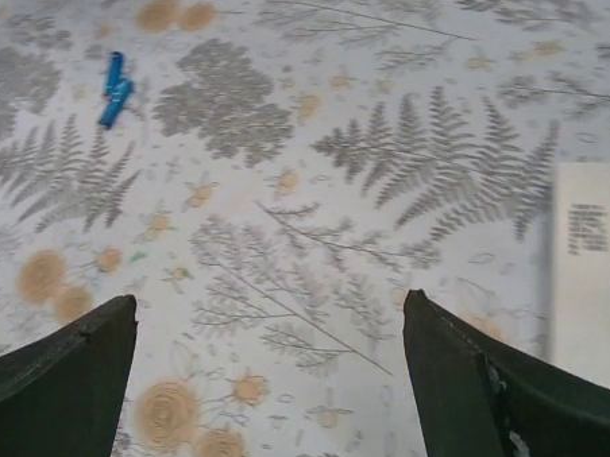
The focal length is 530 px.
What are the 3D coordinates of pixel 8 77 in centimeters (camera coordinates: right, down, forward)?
(-27.0, -13.8, 46.8)

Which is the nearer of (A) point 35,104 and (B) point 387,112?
(B) point 387,112

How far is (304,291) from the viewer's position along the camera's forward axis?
12.33 inches

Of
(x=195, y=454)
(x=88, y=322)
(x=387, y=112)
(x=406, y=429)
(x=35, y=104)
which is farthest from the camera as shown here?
(x=35, y=104)

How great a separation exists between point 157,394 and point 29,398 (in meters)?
0.245

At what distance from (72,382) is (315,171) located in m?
0.258

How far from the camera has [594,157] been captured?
0.301 meters

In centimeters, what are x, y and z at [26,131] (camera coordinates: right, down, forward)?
(-23.5, -8.2, 43.3)

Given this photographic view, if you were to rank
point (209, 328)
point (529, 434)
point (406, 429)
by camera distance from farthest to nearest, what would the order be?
point (209, 328) > point (406, 429) > point (529, 434)

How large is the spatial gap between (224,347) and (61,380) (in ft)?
0.728

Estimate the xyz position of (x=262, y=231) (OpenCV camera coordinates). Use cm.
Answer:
(-2.7, 0.2, 33.6)

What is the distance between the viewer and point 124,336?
0.136 metres

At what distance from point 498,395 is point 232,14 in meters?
0.396

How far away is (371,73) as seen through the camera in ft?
1.189

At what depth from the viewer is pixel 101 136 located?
40.6 centimetres

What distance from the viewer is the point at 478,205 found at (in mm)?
307

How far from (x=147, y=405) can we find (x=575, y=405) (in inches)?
11.05

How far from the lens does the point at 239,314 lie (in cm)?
31.8

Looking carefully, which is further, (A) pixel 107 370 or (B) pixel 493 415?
(A) pixel 107 370

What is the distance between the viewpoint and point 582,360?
0.788 ft

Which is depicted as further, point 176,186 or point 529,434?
point 176,186

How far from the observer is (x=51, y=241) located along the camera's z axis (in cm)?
37.9

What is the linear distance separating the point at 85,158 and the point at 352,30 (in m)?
0.222
